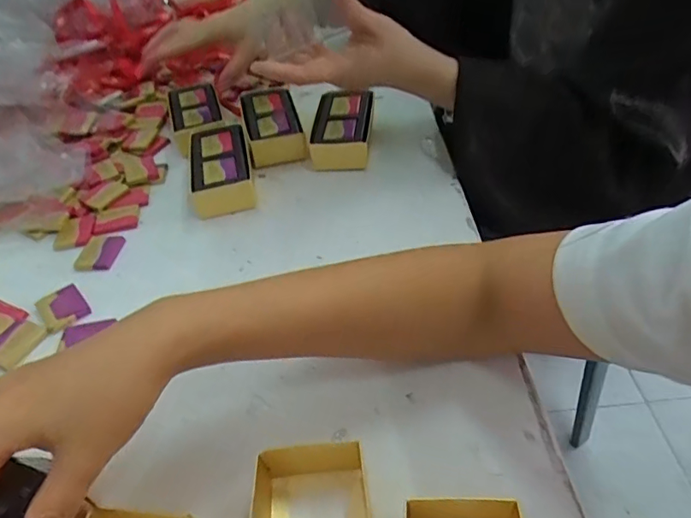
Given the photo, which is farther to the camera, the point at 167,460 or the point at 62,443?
the point at 167,460

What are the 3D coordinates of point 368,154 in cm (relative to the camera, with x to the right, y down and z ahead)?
(2.2, -10.1, 49.5)

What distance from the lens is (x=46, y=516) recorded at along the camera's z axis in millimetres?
231

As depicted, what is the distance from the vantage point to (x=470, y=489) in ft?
0.94

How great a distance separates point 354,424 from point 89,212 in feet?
1.13

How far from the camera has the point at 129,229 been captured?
0.48m

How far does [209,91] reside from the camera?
623mm

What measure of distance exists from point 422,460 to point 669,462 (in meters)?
0.88

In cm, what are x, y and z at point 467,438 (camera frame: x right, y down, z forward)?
(7.3, 10.8, 30.8)

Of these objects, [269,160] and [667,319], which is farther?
[269,160]

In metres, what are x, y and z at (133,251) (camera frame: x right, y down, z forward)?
(-0.189, -0.006, 0.456)

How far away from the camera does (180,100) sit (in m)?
0.62

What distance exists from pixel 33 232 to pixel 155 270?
5.73 inches

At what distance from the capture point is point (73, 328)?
0.39 metres

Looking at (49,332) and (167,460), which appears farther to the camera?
(49,332)

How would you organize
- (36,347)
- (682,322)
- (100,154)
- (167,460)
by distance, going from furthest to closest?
1. (100,154)
2. (36,347)
3. (167,460)
4. (682,322)

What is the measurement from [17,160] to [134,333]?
43.2cm

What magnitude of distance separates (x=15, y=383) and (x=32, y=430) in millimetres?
27

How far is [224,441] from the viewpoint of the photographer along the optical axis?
0.32 metres

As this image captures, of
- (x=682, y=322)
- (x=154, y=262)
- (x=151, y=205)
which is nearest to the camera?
(x=682, y=322)

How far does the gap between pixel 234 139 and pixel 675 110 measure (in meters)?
0.43

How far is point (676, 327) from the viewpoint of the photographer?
0.23m

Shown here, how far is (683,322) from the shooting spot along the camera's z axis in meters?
0.23
